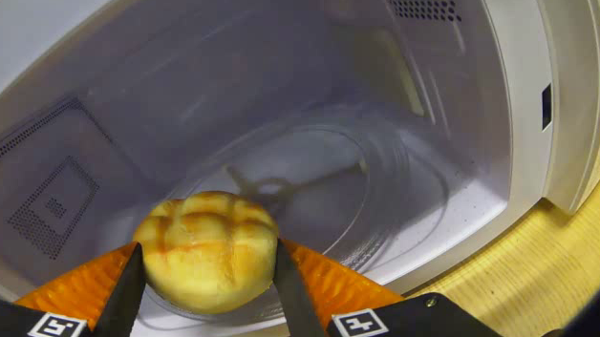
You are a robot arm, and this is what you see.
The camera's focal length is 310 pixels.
Query: Is the point at (408,240) farther from the camera than the round golden bread bun located at (205,254), or is it the other way around? Tell me briefly.
Result: The point at (408,240), I'd say.
Query: Is the point at (333,206) farther from the camera than the point at (15,277), or is it the other way around? Tell me briefly.
Result: The point at (333,206), I'd say.
Query: Is the point at (453,267) farther from the camera than the point at (102,265), or is it the other way around? Tell me briefly.
Result: The point at (453,267), I'd say.
Query: Is the point at (165,267) farther from the camera than the point at (321,232), or is it the other way around? Tell me briefly.
Result: The point at (321,232), I'd say.
Query: Tell me the distance between the point at (165,267) and the round golden bread bun located at (205,254). (in centimetres) Tell me briefly.
Result: They're about 1.9 cm apart.
Query: If I drew a straight line from the point at (453,267) to the point at (408,240), how long would it be? (in centimetres) Tell me briefly.
Result: Best guess: 3.9 cm.
